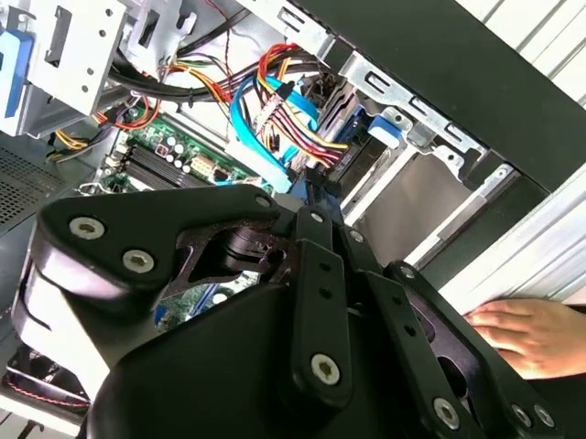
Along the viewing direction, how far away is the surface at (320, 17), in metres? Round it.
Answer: Approximately 0.15 m.
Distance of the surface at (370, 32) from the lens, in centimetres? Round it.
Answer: That's 15 cm.
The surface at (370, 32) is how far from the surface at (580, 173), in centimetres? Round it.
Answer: About 32 cm, straight-line.
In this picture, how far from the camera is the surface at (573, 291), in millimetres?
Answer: It's 415 mm away.
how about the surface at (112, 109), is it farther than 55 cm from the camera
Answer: No
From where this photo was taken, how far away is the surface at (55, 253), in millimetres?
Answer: 64 mm from the camera.
